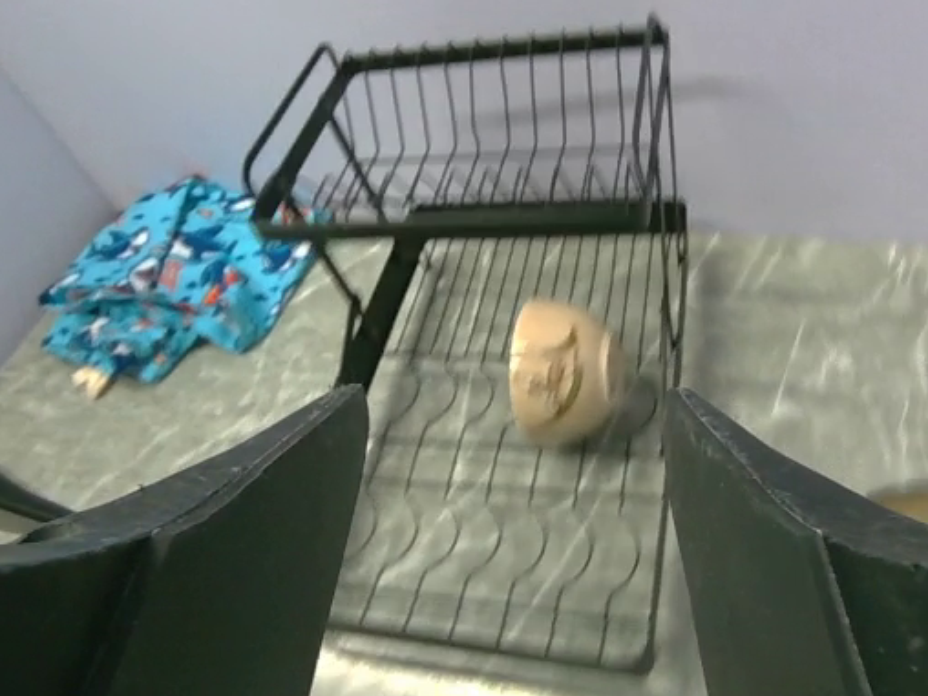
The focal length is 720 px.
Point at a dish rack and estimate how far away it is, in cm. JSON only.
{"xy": [508, 163], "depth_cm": 72.1}
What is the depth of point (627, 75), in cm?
61.5
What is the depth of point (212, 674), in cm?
8.2
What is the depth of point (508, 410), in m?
0.640
